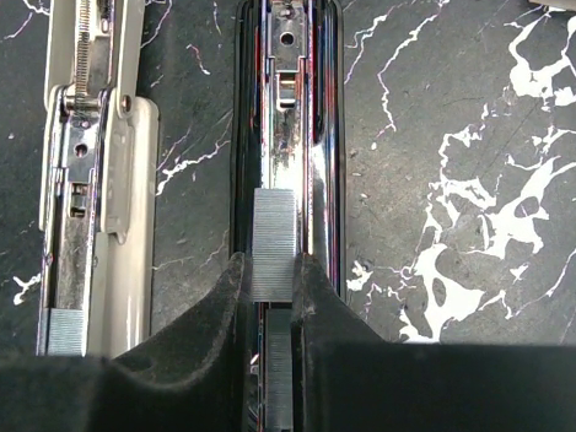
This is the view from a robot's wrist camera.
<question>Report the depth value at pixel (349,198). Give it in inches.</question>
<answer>7.4 in</answer>
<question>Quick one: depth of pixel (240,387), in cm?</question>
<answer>10.0 cm</answer>
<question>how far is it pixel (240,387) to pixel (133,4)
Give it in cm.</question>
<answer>13.2 cm</answer>
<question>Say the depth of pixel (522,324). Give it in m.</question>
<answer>0.185 m</answer>
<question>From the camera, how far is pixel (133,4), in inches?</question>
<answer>6.8 in</answer>
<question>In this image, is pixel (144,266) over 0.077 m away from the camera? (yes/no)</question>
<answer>Yes</answer>
